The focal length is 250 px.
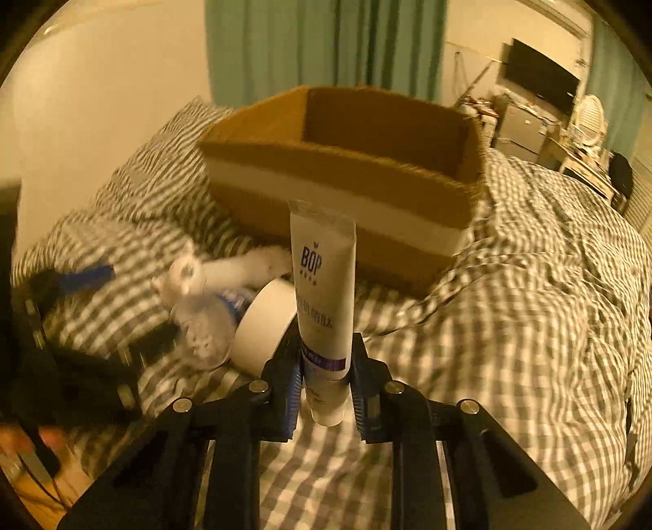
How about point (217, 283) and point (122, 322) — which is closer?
point (122, 322)

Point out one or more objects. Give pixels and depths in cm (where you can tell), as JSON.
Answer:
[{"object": "TV", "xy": [542, 82]}, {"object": "white BOP tube", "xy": [324, 285], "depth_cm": 7.1}, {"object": "open cardboard box", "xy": [338, 184], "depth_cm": 17.9}]

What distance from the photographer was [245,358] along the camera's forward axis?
0.520 ft

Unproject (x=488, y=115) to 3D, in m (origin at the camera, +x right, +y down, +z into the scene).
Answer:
(1.161, -1.131, 1.253)

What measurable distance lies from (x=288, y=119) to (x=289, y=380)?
36.8 centimetres

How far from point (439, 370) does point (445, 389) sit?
0.028m

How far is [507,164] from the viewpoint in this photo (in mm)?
467

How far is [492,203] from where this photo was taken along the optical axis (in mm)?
338

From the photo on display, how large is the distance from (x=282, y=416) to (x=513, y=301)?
21.8cm

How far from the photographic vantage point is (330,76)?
168.3 cm

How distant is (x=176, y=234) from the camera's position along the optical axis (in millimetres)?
268

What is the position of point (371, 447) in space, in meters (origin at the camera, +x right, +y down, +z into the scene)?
(0.031, 0.119, 0.140)

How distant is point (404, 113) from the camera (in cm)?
29.3

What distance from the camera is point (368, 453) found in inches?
5.38

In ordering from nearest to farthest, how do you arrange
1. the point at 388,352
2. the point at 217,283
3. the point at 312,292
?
the point at 312,292, the point at 388,352, the point at 217,283

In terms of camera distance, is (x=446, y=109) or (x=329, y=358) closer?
(x=329, y=358)

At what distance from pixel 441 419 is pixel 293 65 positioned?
5.679 ft

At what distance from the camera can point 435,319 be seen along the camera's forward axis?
212 mm
